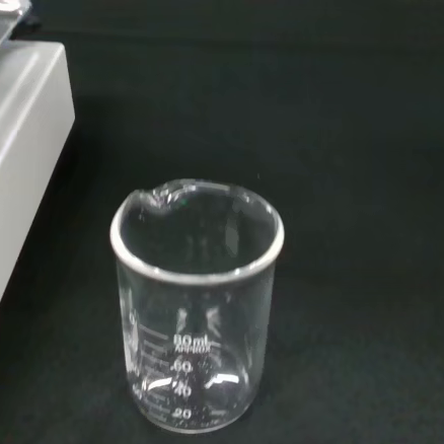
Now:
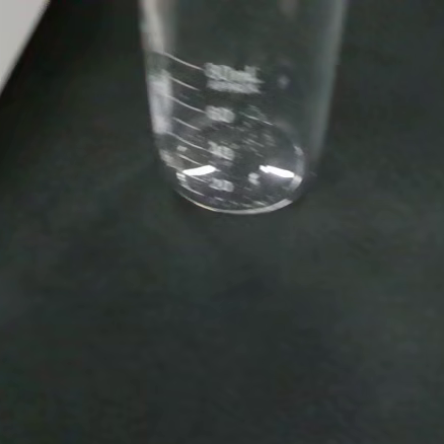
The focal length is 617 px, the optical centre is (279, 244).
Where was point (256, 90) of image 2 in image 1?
[208, 349]
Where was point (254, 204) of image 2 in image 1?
[209, 424]
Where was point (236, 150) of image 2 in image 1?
[194, 388]
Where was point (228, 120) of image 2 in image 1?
[188, 369]
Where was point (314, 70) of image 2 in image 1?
[253, 327]
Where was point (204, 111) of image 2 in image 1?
[169, 363]
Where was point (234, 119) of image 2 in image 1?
[192, 367]
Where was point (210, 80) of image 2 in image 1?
[175, 345]
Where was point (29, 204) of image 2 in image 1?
[20, 436]
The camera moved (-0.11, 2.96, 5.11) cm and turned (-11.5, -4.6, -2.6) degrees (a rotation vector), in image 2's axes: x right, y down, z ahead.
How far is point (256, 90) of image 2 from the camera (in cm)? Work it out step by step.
Same point in image 1: (208, 349)
Lens distortion: small
Corrected for the turn = (208, 349) rotated by (11.5, 4.6, 2.6) degrees = (257, 222)
Shift in y = 222 - 90 = 132 px
Pixels from centre = 222 - 244 = -22 px
Depth = (focal length · move down - pixels from centre · move ahead) / shift = (617 · 2.96 - (-22) · 5.11) / 132 = (1826.32 - (-112.42)) / 132 = 1938.74 / 132 = 14.7 cm
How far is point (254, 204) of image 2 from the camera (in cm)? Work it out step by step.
Same point in image 1: (209, 424)
Lens distortion: small
Corrected for the turn = (209, 424) rotated by (11.5, 4.6, 2.6) degrees = (256, 293)
Shift in y = 293 - 204 = 89 px
Pixels from centre = 293 - 244 = 49 px
Depth = (focal length · move down - pixels from centre · move ahead) / shift = (617 · 2.96 - 49 · 5.11) / 89 = (1826.32 - 250.39) / 89 = 1575.93 / 89 = 17.7 cm
